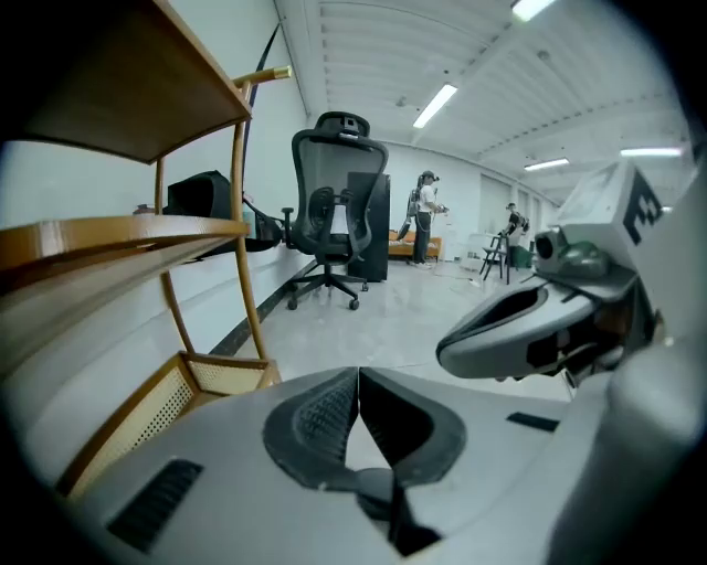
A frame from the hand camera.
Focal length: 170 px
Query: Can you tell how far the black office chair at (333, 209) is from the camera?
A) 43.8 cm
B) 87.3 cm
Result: B
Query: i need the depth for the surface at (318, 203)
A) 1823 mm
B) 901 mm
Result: B
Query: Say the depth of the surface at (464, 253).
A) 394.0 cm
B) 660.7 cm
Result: A
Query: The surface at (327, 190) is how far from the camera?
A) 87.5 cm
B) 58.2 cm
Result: A
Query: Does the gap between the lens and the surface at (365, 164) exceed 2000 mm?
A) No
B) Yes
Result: A
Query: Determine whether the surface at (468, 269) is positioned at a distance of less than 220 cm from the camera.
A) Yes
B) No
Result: B
